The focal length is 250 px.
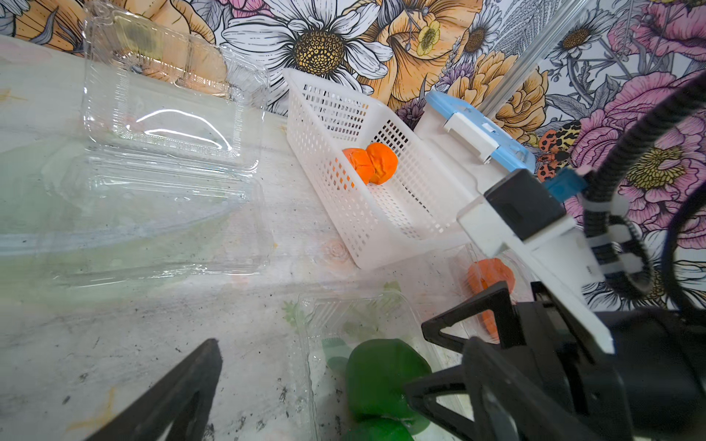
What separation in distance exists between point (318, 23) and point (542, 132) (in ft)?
2.10

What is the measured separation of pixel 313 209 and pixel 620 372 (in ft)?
1.00

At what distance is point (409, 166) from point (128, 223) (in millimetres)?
440

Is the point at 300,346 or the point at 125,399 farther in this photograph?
the point at 300,346

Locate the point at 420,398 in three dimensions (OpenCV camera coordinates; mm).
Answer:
(51, 117, 167)

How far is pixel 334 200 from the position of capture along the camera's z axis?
33.8cm

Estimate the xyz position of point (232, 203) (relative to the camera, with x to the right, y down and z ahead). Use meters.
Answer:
(-0.133, -0.011, 0.293)

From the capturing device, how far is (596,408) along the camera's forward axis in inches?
4.33

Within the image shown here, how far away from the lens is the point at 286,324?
234 millimetres

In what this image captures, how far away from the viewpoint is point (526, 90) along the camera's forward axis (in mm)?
708

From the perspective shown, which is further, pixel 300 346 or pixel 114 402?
pixel 300 346

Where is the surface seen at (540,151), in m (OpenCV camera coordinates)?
(0.536, -0.160, 0.678)

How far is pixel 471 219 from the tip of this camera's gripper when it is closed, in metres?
0.11

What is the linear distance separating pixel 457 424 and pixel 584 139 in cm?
74.9

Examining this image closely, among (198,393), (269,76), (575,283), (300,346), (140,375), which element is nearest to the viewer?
(198,393)

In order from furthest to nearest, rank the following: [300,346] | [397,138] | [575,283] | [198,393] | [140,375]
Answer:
1. [397,138]
2. [300,346]
3. [140,375]
4. [575,283]
5. [198,393]

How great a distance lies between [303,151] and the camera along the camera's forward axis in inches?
15.22

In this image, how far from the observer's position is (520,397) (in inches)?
2.64

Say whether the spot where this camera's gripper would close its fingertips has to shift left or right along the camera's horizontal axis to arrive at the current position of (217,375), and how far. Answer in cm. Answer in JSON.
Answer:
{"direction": "left", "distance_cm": 4.9}

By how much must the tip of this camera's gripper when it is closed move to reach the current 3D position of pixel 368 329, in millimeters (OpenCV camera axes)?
(25, 69, 177)

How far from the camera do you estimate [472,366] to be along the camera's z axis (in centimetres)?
9.0

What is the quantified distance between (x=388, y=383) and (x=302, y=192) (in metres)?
0.25

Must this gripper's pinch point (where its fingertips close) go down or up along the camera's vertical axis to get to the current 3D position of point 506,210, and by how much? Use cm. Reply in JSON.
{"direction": "up", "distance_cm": 5.2}

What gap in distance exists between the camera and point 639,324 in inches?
5.28

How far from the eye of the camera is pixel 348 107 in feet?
1.63

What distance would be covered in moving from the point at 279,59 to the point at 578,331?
0.53 metres
